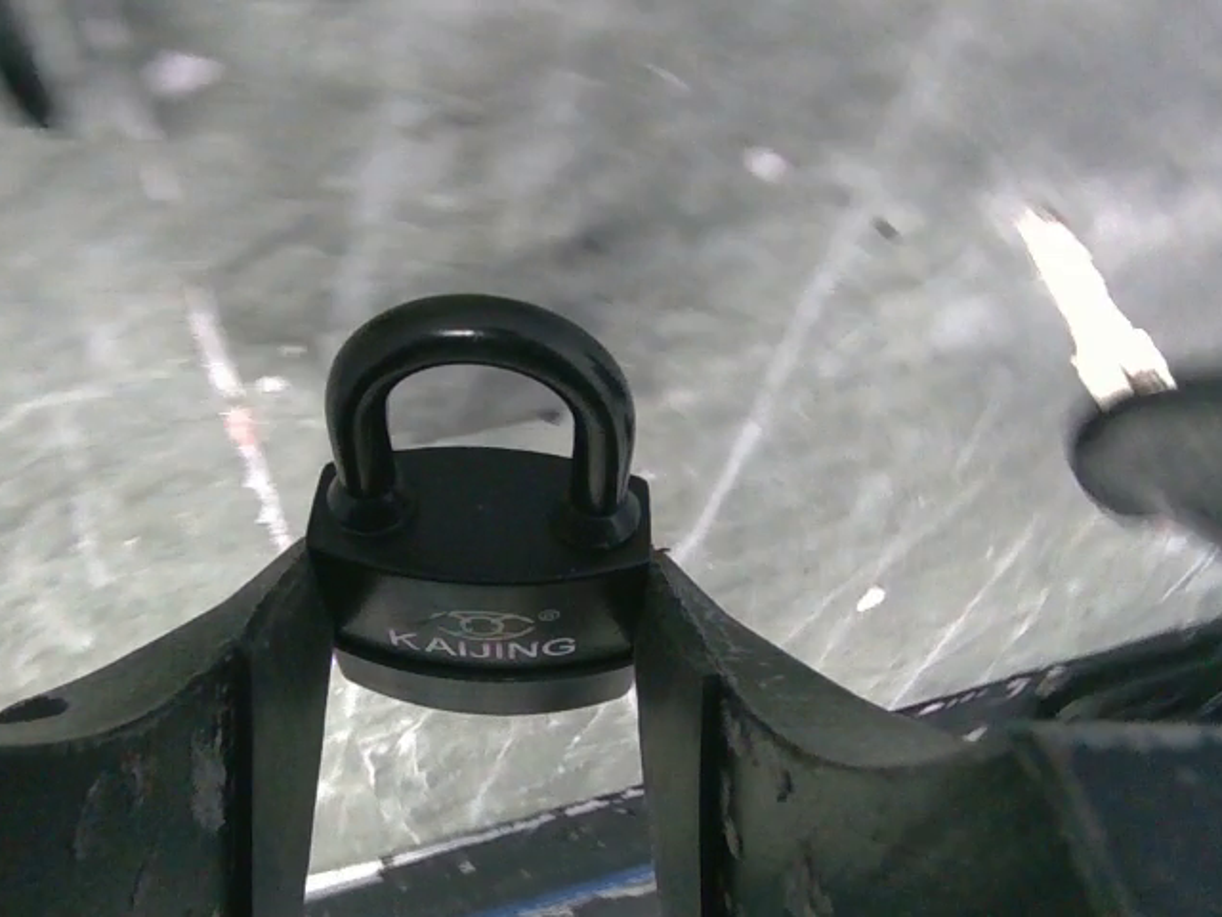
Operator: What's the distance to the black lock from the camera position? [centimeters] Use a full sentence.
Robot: By my estimate, the black lock is 12.3 cm from the camera.
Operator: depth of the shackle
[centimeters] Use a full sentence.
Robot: Seen from the camera, the shackle lies at a depth of 9.6 cm.
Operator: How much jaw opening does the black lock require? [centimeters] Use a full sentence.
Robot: The real-world width of the black lock is close to 5.2 cm.
